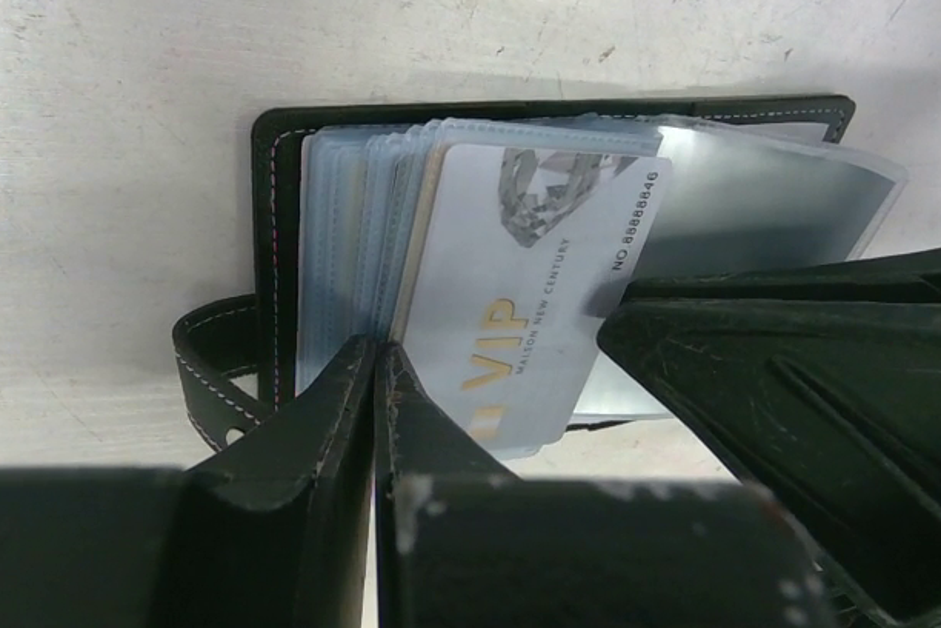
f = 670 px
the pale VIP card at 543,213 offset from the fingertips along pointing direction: 0.021m
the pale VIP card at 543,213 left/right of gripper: right
